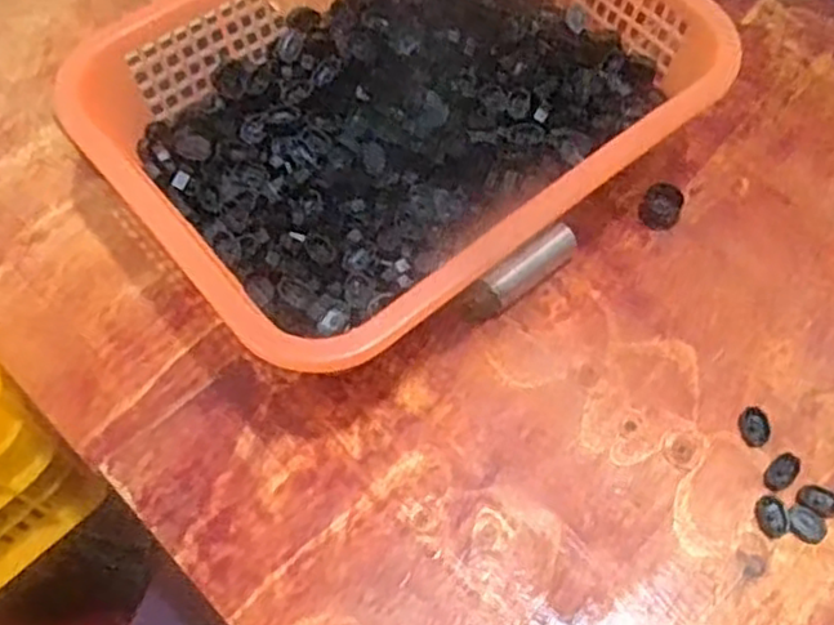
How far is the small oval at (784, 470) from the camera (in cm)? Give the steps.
Opposite edges: (794, 455), (769, 490)
Actual size ≈ 2.4 cm
Apparent size = √((794 − 769)² + (490 − 455)²) = 43 px
Focal length ≈ 840 px
Depth = focal length × actual size / apparent size = 840 × 2.4 / 43 = 46.9 cm
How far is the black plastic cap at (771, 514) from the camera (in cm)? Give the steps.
Opposite edges: (770, 494), (770, 539)
Actual size ≈ 2.5 cm
Apparent size = 539 − 494 = 45 px
Depth = focal length × actual size / apparent size = 840 × 2.5 / 45 = 46.7 cm
